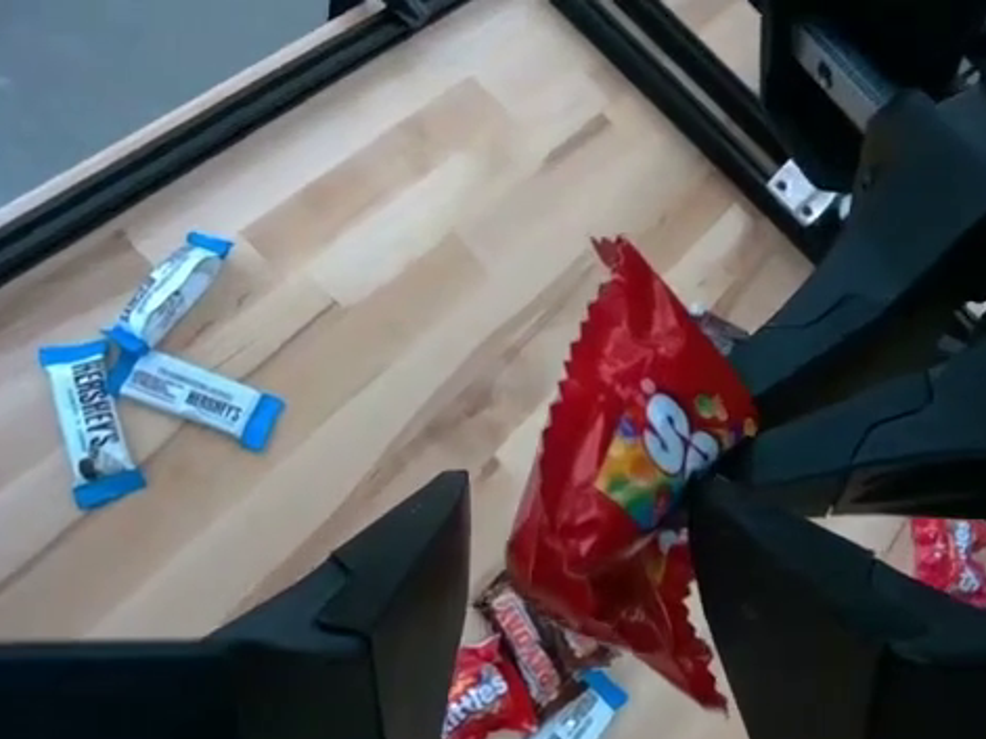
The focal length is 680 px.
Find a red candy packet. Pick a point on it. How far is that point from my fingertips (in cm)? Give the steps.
Where the fingertips would meet: pixel (583, 502), depth: about 11.0 cm
Red candy packet: pixel (624, 493), depth: about 9.2 cm
Ahead = object depth - fingertip depth = 9.2 - 11.0 = -1.8 cm
Right of the fingertips: about 0.4 cm
Down from the fingertips: about -0.4 cm
Straight-line distance = sqrt(ahead^2 + right^2 + down^2) = sqrt((-1.8)^2 + 0.4^2 + (-0.4)^2) = 1.9 cm
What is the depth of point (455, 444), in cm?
44.1
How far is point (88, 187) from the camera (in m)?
0.401
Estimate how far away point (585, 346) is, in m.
0.099
